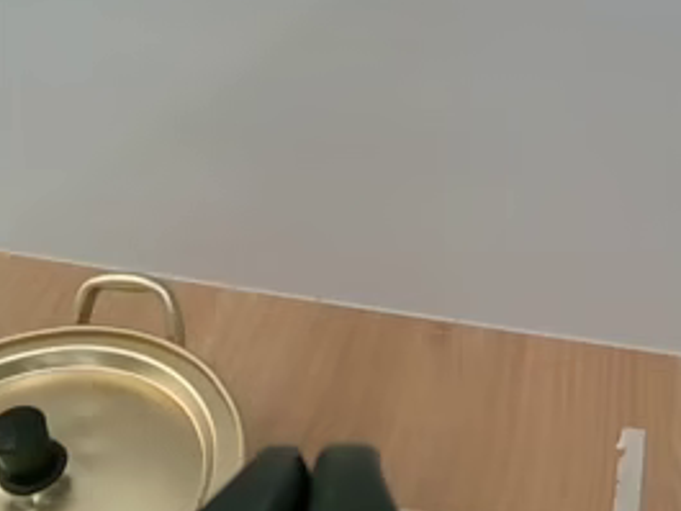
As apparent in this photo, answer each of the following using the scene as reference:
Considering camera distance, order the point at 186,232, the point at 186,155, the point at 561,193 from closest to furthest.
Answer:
the point at 561,193, the point at 186,155, the point at 186,232

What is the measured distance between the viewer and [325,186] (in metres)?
0.537

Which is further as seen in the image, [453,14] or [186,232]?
[186,232]

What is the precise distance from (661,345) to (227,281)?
10.04 inches

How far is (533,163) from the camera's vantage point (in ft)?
1.599

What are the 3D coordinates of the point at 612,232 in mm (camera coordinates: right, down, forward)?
(139, -12, 499)

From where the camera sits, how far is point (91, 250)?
624mm

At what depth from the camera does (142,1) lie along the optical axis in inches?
19.55

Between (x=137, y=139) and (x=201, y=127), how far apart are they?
0.139ft

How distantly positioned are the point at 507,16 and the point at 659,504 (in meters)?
0.238

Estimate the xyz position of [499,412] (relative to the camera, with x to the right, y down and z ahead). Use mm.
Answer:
(83, 81, 515)

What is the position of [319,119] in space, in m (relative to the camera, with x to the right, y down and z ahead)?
(-0.010, -0.070, 0.511)

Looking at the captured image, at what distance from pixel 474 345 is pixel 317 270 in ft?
0.327

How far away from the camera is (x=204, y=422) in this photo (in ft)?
1.419

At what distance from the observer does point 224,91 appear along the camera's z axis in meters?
0.516

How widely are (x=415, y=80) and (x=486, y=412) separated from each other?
17.4 cm

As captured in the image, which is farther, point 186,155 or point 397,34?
point 186,155

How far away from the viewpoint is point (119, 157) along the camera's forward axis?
22.37 inches

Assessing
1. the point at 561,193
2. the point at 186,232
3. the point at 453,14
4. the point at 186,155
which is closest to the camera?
the point at 453,14

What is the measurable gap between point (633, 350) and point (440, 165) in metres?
0.152

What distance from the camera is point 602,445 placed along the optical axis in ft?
1.611

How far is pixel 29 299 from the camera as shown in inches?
24.07
